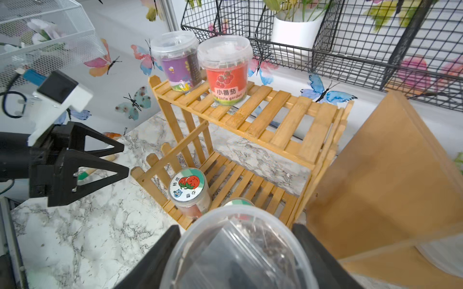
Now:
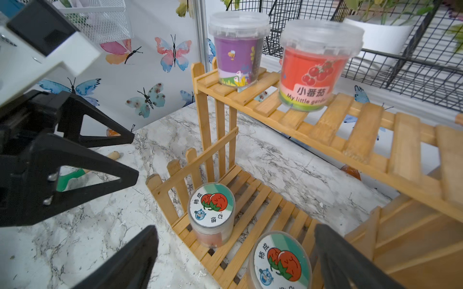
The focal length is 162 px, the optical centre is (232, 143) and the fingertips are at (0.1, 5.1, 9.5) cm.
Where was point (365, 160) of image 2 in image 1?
[256, 136]
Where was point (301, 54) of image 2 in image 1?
[207, 69]
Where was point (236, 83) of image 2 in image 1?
[182, 88]
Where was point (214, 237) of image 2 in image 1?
[193, 210]
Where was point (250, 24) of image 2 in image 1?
[178, 46]
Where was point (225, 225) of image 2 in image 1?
[198, 198]
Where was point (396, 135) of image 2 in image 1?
[288, 114]
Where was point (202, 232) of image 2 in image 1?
[180, 206]
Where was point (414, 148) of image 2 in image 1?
[294, 123]
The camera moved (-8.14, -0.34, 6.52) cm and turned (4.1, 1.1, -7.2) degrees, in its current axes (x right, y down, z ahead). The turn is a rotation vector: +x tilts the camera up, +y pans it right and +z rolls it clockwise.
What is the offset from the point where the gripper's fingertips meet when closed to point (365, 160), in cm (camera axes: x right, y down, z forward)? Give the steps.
Match in image 1: (256, 136)
Lens distortion: small
Without the rotation = (256, 136) rotated by (-4.1, -1.1, 7.2) degrees = (253, 150)
Parallax in x = 253 - 365 = -112 px
Pixels from centre = 253 - 232 = 21 px
Depth = (focal length * move right - pixels from centre * move ahead) / parallax = (162 * (-8.14) - 21 * 6.52) / (-112) = (-1318.68 - 136.92) / (-112) = -1455.6 / (-112) = 13.0 cm
Right of the camera = (x - centre x) * depth / focal length = (365 - 232) * 13.0 / 162 = 10.7 cm
Down from the camera = (y - centre y) * depth / focal length = (160 - 143) * 13.0 / 162 = 1.4 cm
Offset = (right, down, depth) - fingertips = (10.7, 1.4, 13.0) - (0.1, 5.1, 9.5) = (10.6, -3.7, 3.5) cm
Would the fingertips close on that exact spot? no
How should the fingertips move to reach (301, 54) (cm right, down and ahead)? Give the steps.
Match in image 1: (207, 69)
Lens distortion: small
Without the rotation = (207, 69) rotated by (-4.1, -1.1, 7.2) degrees = (213, 80)
Parallax in x = 213 - 301 = -88 px
Pixels from centre = 213 - 232 = -19 px
Depth = (focal length * move right - pixels from centre * move ahead) / parallax = (162 * (-8.14) - (-19) * 6.52) / (-88) = (-1318.68 - (-123.88)) / (-88) = -1194.8 / (-88) = 13.6 cm
Right of the camera ~ 5.8 cm
Down from the camera ~ -7.0 cm
Offset = (right, down, depth) - fingertips = (5.8, -7.0, 13.6) - (0.1, 5.1, 9.5) = (5.7, -12.1, 4.1) cm
Would the fingertips close on that exact spot? no
